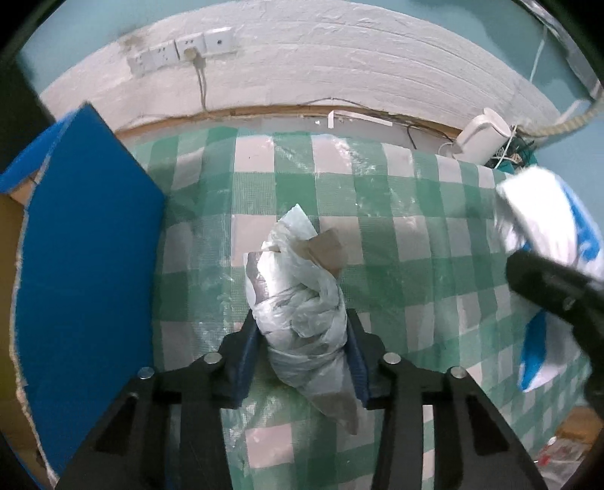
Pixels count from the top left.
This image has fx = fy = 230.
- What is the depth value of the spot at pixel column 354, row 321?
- 10.5cm
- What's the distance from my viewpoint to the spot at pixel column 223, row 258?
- 12.4cm
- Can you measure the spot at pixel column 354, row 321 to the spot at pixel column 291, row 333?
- 3.2cm
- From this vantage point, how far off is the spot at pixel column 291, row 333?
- 9.3cm
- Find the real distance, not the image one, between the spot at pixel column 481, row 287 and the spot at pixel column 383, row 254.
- 10.2cm
